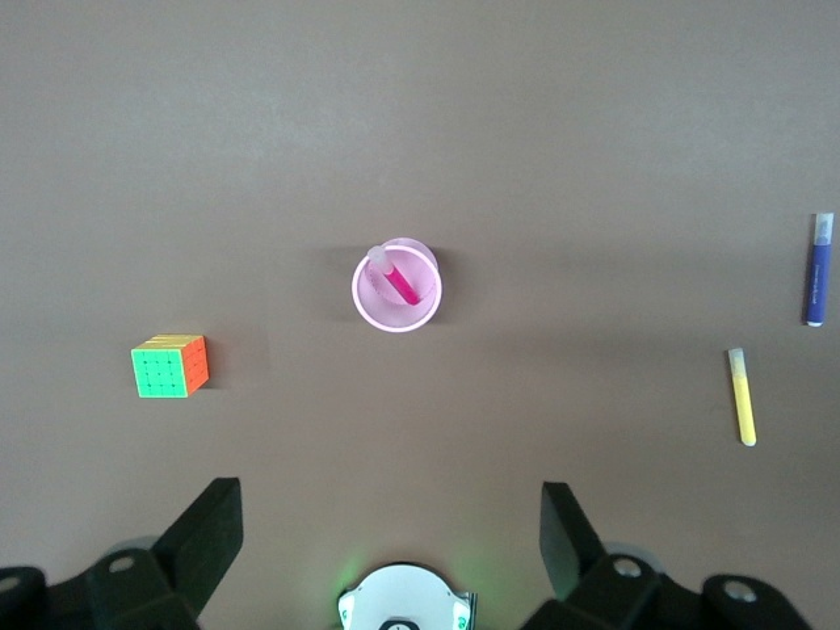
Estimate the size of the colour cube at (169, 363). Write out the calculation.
Real size ~ 7.5 cm
Opposite edges: (169, 335), (169, 397)
Size in the image = 397 - 335 = 62 px
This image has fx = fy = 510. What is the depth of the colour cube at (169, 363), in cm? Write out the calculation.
Distance = focal length * real size / size in the image = 510 * 7.5 / 62 = 61.7 cm
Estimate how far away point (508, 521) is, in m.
0.691
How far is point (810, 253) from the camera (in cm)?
58.1
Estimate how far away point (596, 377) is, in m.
0.631
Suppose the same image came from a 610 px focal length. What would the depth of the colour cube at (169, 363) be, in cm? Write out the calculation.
Distance = focal length * real size / size in the image = 610 * 7.5 / 62 = 73.8 cm
